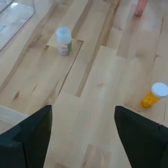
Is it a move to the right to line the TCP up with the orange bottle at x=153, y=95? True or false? true
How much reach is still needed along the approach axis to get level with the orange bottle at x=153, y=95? roughly 13.9 cm
